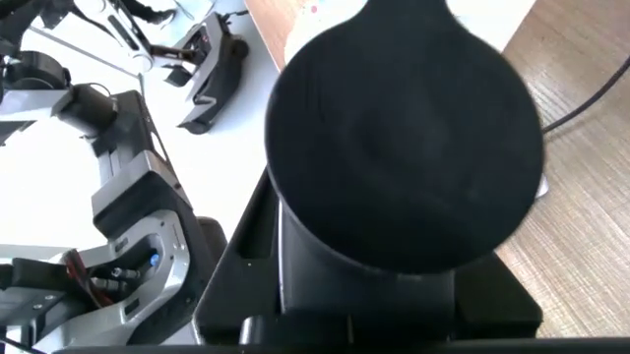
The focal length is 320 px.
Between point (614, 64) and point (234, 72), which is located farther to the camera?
point (234, 72)

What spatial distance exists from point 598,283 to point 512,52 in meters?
0.24

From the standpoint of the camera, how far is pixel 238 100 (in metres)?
1.59

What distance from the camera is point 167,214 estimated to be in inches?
18.30

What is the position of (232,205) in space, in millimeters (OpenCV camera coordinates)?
(-357, 123, 1432)

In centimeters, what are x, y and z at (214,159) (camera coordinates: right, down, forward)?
(-49.0, -8.7, 159.4)

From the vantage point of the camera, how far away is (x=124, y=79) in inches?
88.05

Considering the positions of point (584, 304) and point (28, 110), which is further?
point (28, 110)

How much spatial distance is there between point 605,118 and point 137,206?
58.4cm

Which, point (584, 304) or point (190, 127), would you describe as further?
point (190, 127)

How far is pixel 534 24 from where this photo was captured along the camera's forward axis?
0.34 m

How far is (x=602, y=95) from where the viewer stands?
28.5 centimetres

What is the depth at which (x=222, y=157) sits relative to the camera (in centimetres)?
155.6

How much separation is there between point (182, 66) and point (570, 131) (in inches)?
65.62

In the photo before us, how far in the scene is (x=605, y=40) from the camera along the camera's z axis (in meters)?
0.29

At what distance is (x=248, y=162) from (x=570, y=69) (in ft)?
4.12

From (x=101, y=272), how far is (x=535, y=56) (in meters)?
0.58

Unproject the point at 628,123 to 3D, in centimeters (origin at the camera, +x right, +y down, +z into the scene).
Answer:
(26.7, -4.6, 27.0)

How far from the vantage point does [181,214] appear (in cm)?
46.9

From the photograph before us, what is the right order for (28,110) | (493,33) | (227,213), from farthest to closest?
(227,213) → (28,110) → (493,33)

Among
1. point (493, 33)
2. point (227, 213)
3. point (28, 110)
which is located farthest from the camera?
point (227, 213)

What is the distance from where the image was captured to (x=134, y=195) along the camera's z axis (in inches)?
19.66
